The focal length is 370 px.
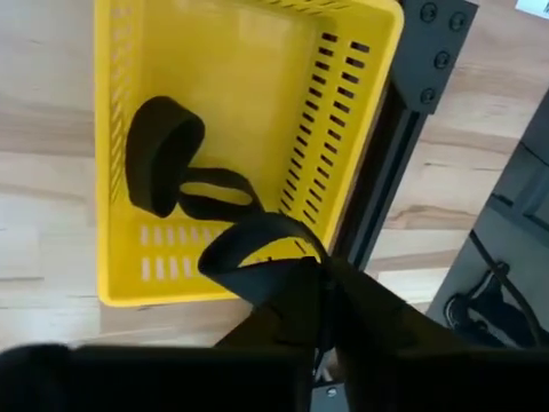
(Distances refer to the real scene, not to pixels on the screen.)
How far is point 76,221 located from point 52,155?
0.041 meters

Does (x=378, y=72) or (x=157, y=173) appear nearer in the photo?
(x=378, y=72)

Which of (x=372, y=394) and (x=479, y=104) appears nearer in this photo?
(x=372, y=394)

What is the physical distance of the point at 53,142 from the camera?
0.189 m

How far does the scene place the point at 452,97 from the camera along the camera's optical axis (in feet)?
0.821

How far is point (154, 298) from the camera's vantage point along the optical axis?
7.30 inches

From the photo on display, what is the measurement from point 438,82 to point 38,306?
0.910 feet

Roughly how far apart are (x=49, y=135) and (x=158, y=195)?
0.061 metres

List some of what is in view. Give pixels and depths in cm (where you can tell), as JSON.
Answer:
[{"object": "black clip", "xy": [265, 245]}, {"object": "yellow basket", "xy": [361, 127], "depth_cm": 17.2}]

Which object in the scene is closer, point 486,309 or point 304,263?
point 304,263

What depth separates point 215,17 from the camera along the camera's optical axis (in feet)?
0.582

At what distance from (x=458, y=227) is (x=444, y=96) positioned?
5.15 inches

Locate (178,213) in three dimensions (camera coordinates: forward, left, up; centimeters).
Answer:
(22.6, 5.7, -0.5)

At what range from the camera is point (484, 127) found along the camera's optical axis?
0.900 ft

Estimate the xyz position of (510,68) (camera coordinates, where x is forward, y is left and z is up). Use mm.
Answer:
(253, -166, 97)

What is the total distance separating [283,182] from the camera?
23.4 centimetres

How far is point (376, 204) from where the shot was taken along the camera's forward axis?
257mm

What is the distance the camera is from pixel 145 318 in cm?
26.7
